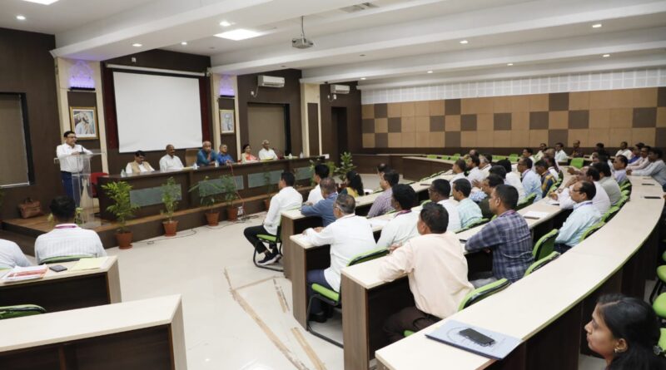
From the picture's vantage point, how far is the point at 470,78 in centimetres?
1343

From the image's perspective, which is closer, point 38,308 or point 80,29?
point 38,308

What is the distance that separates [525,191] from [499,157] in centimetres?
677

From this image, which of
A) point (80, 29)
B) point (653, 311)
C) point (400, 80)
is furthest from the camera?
point (400, 80)

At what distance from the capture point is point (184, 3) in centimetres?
573

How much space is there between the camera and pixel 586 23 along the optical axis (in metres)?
6.89

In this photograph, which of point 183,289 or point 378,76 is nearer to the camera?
point 183,289

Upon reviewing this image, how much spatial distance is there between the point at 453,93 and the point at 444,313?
42.7 feet

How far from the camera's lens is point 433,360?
1.75 meters

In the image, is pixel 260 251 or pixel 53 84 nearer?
pixel 260 251

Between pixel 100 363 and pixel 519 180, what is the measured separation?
19.3 feet

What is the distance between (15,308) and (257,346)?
1.69m

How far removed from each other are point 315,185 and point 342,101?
17.9ft

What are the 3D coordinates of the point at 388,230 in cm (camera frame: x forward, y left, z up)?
(345, -44, -36)

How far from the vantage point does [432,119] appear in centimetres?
1499

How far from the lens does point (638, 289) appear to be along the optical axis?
3.98 m

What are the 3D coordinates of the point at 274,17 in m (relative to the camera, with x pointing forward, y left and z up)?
(5.82, 0.79, 2.24)

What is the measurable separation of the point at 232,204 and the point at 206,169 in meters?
0.85

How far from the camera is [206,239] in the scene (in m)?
7.04

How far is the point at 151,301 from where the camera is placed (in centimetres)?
245

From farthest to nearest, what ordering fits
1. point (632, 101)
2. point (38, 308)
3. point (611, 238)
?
point (632, 101)
point (611, 238)
point (38, 308)

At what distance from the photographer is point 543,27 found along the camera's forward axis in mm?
6891

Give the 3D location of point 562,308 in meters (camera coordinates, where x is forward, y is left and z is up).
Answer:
(2.18, -1.15, -0.62)
